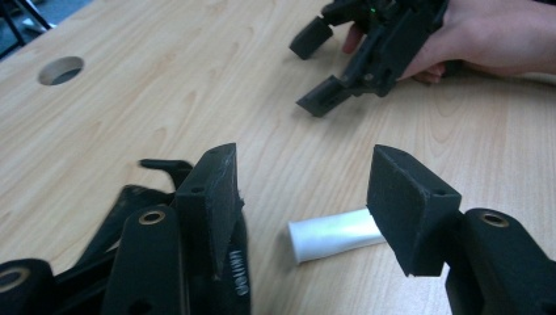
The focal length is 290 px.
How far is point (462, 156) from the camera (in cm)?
21.8
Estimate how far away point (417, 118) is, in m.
0.242
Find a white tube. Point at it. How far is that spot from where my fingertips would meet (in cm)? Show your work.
Where the fingertips would meet: at (302, 176), depth ≈ 11.4 cm
White tube: at (327, 235), depth ≈ 17.0 cm
Ahead = object depth - fingertip depth = 17.0 - 11.4 = 5.6 cm
Right of the fingertips ≈ 2.0 cm
Down from the fingertips ≈ 3.9 cm
Total distance = sqrt(ahead^2 + right^2 + down^2) = sqrt(5.6^2 + 2.0^2 + 3.9^2) = 7.1 cm
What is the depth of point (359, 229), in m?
0.172
